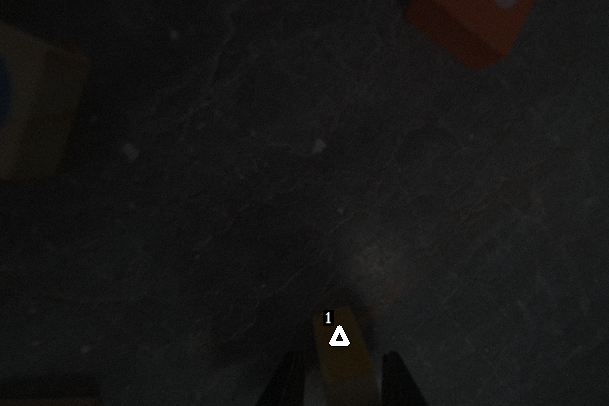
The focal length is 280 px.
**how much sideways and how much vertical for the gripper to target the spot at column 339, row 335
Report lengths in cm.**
left 0.0cm, up 1.5cm

